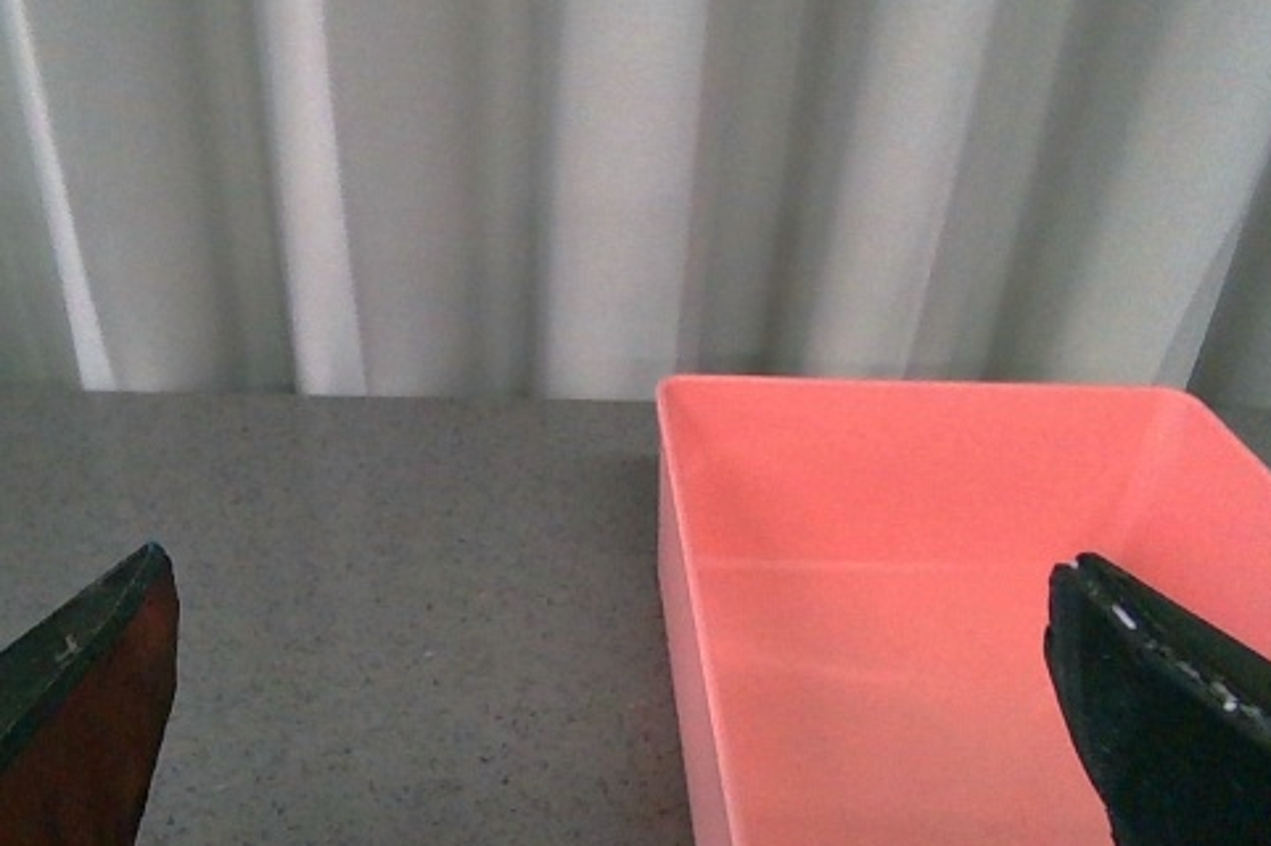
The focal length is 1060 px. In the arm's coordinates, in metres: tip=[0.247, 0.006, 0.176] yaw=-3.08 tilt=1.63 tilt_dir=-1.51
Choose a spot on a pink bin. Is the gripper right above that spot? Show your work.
Pink bin: pixel (897, 807)
Spot straight below the gripper: below the picture
Error right in the picture ~ 0.138 m
Error up in the picture ~ 0.206 m
Picture right, in the arm's axes = (cos(yaw), sin(yaw)) = (cos(-3.08), sin(-3.08)) = (-0.998, -0.062)
Picture up, in the arm's axes = (-sin(yaw), cos(yaw)) = (0.062, -0.998)
Move = error right * picture right + error up * picture up = 0.138 * (-0.998, -0.062) + 0.206 * (0.062, -0.998) = (-0.125, -0.214) m
Target = tip + move = (0.247, 0.006) + (-0.125, -0.214) = (0.122, -0.208) m
Length of the move = sqrt((-0.125)**2 + (-0.214)**2) = 0.248 m
Lined up (within 0.02 m)? 0.248 >= 0.02, so no
